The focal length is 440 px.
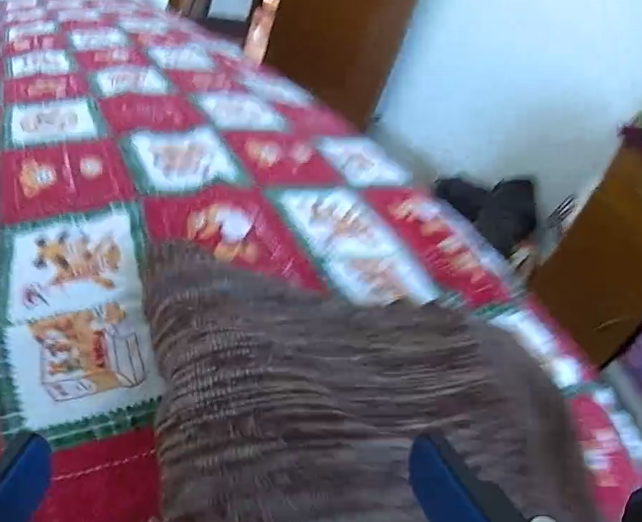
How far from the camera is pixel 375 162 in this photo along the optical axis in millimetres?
454

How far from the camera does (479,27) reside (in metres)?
1.62

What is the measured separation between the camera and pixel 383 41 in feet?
6.28

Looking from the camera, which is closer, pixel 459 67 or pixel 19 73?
pixel 19 73

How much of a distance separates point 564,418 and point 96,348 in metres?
0.26

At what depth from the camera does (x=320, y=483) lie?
0.14m

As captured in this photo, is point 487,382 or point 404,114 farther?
point 404,114

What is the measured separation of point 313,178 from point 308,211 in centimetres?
5.8

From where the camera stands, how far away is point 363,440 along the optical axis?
16.8cm

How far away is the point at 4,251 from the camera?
19.7 cm

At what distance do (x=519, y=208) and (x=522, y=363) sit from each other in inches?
48.36

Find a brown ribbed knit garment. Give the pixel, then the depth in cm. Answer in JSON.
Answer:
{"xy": [313, 433], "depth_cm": 15.4}

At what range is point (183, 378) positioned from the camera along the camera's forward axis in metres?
0.15

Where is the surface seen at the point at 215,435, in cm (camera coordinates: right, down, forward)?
(-3.4, 5.8, 13.5)

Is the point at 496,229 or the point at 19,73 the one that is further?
the point at 496,229

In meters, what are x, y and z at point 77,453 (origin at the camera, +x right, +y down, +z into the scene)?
(-0.090, 0.072, 0.135)

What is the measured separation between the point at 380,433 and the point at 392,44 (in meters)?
2.06

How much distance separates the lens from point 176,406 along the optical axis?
0.14 metres
